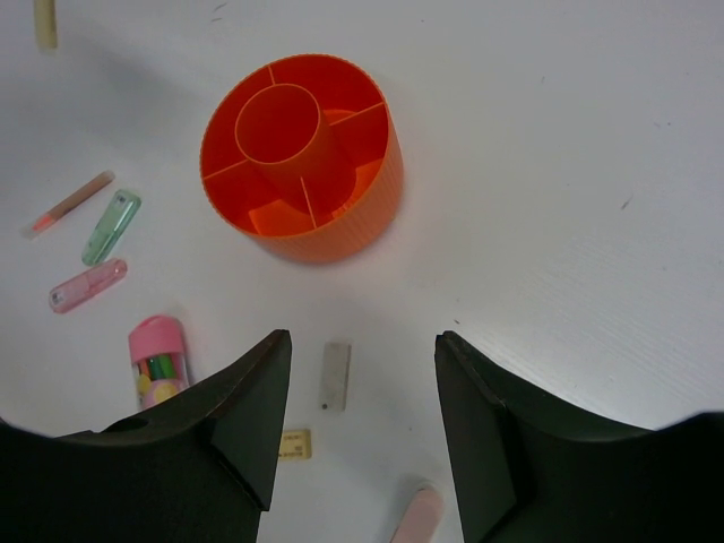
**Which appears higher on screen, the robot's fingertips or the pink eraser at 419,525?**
the robot's fingertips

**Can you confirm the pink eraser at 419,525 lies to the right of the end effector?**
yes

